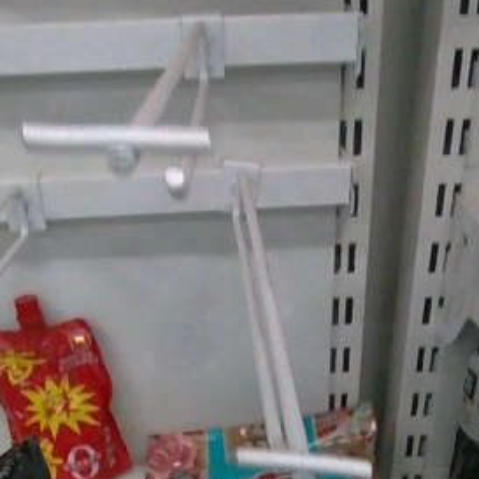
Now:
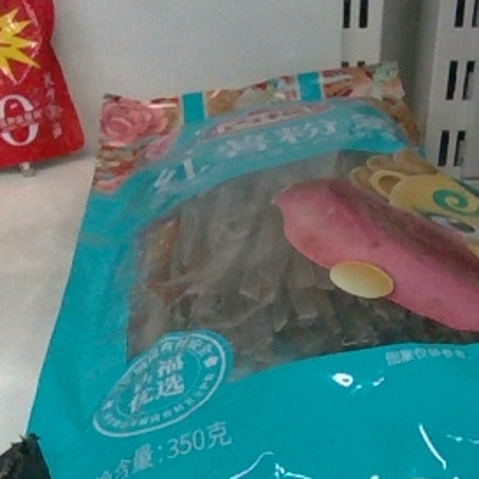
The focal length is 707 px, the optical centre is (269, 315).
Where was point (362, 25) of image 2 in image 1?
[345, 369]
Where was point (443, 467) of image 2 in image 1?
out of view
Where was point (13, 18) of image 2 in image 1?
[81, 390]
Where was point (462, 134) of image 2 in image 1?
[422, 436]
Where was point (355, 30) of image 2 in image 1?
[339, 373]
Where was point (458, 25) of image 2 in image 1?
[419, 370]
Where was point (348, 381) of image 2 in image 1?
out of view
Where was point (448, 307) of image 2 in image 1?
out of view
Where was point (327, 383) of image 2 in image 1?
out of view
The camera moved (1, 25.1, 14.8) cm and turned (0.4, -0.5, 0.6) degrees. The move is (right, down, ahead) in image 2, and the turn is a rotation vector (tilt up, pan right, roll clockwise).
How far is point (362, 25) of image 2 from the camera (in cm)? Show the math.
Match in image 1: (345, 369)
Lens distortion: small
With the camera's turn undone = (345, 369) rotated by (-0.4, 0.5, -0.6) degrees = (352, 373)
Disparity in y = 373 − 25 = 348 px
Pixels from centre = 373 − 315 = 58 px
Depth = (focal length × move down − pixels from centre × move ahead) ÷ disparity = (707 × 25.1 − 58 × 14.8) ÷ 348 = (17745.7 − 858.4) ÷ 348 = 16887.3 ÷ 348 = 48.5 cm
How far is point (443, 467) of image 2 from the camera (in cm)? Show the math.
Match in image 1: out of view, so can't triangulate
Estimated depth ≈ 16.5 cm
